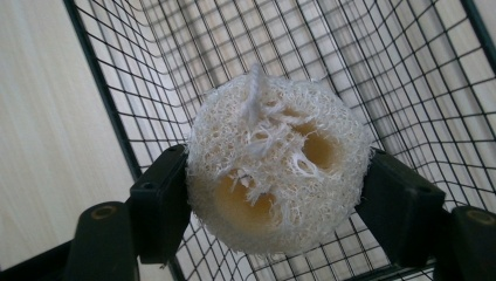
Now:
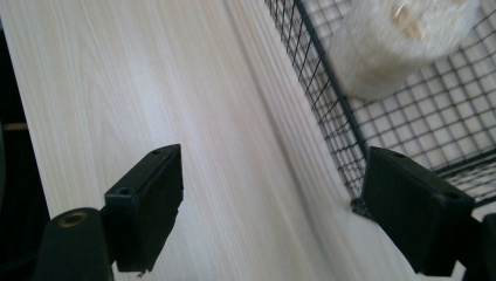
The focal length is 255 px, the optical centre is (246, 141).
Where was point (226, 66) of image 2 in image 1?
hidden
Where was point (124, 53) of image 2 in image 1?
[17, 135]
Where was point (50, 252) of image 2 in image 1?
on the gripper
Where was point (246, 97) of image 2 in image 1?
hidden
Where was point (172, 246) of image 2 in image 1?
out of view
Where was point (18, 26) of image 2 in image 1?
out of view
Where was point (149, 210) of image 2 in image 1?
on the gripper
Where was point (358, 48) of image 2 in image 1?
hidden
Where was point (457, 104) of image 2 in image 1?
hidden
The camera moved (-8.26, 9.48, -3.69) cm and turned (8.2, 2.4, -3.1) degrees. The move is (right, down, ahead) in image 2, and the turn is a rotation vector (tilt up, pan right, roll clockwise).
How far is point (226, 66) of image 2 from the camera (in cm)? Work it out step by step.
Same point in image 1: hidden, so can't triangulate
Depth by eye ≈ 22.3 cm
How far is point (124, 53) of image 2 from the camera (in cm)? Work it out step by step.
Same point in image 1: (17, 135)
Lens distortion: small
Corrected for the turn = (17, 135) rotated by (-8.2, -2.4, 3.1) degrees = (-4, 159)
Shift in x = -4 − 124 = -128 px
Pixels from centre = -4 − 246 = -250 px
Depth = (focal length × move right − pixels from centre × move ahead) / shift = (255 × (-8.26) − (-250) × (-3.69)) / (-128) = (-2106.3 − 922.5) / (-128) = -3028.8 / (-128) = 23.7 cm
